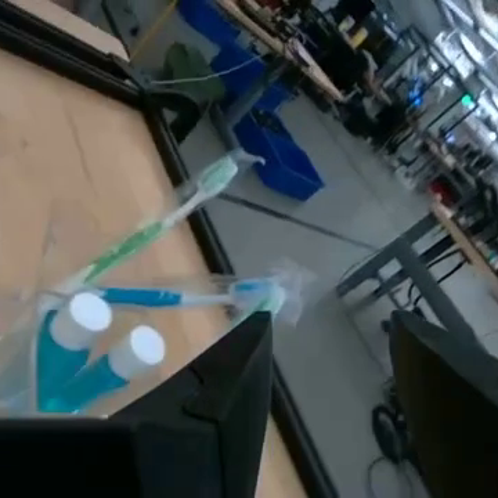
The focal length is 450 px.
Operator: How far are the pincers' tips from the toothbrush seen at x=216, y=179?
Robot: About 205 mm.
